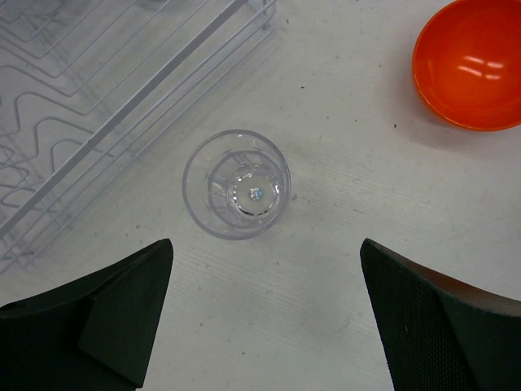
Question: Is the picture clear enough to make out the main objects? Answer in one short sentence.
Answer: Yes, the main objects are clear enough to make out.

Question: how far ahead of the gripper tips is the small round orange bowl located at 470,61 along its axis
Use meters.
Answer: 0.189m

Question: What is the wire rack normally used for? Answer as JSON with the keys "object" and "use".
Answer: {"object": "wire rack", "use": "holding dishes while they dry"}

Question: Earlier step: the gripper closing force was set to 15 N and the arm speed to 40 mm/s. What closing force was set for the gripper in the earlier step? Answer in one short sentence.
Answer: The gripper closing force was set to 15 N.

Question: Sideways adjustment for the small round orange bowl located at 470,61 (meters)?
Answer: 0.180m to the right

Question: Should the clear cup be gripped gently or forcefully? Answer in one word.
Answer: Gently

